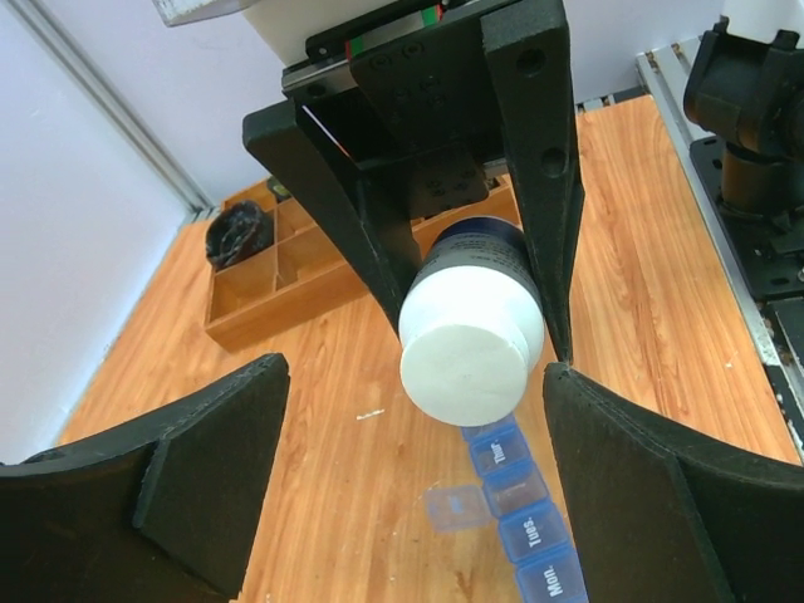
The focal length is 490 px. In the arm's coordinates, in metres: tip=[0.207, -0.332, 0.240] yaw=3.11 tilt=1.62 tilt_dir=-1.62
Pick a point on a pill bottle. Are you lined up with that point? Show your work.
Pill bottle: at (470, 319)
Spot straight below the gripper: (407, 367)
Gap right in the image ≈ 0.023 m
Gap up in the image ≈ 0.006 m
Image right, in the arm's axes = (cos(yaw), sin(yaw)) = (cos(3.11), sin(3.11)) = (-1.000, 0.032)
Image up, in the arm's axes = (-sin(yaw), cos(yaw)) = (-0.032, -1.000)
Move = gap right × image right + gap up × image up = 0.023 × (-1.000, 0.032) + 0.006 × (-0.032, -1.000) = (-0.023, -0.005) m
Goal = tip + move = (0.207, -0.332) + (-0.023, -0.005) = (0.184, -0.337) m
Length of the move = √((-0.023)² + (-0.005)²) = 0.024 m
Lined up (within 0.02 m)? 0.024 ≥ 0.02, so no
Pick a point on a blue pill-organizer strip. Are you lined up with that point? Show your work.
Blue pill-organizer strip: at (532, 528)
Spot straight below the gripper: (407, 367)
Gap right in the image ≈ -0.008 m, after correcting for the viewing angle (in raw pixels, the point is right of the landing spot)
Gap up in the image ≈ 0.017 m, after correcting for the viewing angle (in raw pixels, the point is below the landing spot)
Image right, in the arm's axes = (cos(yaw), sin(yaw)) = (cos(3.11), sin(3.11)) = (-1.000, 0.032)
Image up, in the arm's axes = (-sin(yaw), cos(yaw)) = (-0.032, -1.000)
Move = gap right × image right + gap up × image up = -0.008 × (-1.000, 0.032) + 0.017 × (-0.032, -1.000) = (0.007, -0.017) m
Goal = tip + move = (0.207, -0.332) + (0.007, -0.017) = (0.214, -0.349) m
Length of the move = √(0.007² + (-0.017)²) = 0.018 m
Lined up (within 0.02 m)? 0.018 < 0.02, so yes
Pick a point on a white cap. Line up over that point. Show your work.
White cap: at (465, 369)
Spot straight below the gripper: (407, 367)
Gap right in the image ≈ 0.016 m
Gap up in the image ≈ -0.001 m
Image right, in the arm's axes = (cos(yaw), sin(yaw)) = (cos(3.11), sin(3.11)) = (-1.000, 0.032)
Image up, in the arm's axes = (-sin(yaw), cos(yaw)) = (-0.032, -1.000)
Move = gap right × image right + gap up × image up = 0.016 × (-1.000, 0.032) + (-0.001) × (-0.032, -1.000) = (-0.016, 0.002) m
Goal = tip + move = (0.207, -0.332) + (-0.016, 0.002) = (0.191, -0.330) m
Length of the move = √((-0.016)² + 0.002²) = 0.016 m
Lined up already (within 0.02 m)? 0.016 < 0.02, so yes
